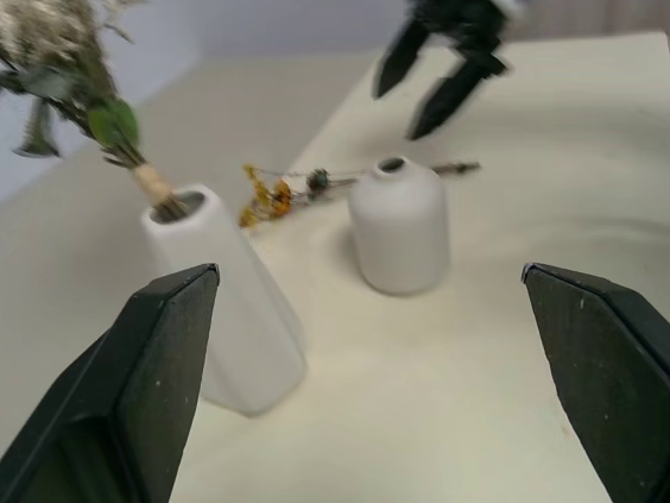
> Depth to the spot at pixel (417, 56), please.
Its depth is about 407 millimetres.
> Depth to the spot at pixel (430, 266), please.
Its depth is about 354 millimetres.
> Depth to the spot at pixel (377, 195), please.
Its depth is about 320 millimetres.
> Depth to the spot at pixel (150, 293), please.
Its depth is about 79 millimetres.
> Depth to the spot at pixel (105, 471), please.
Its depth is about 60 millimetres.
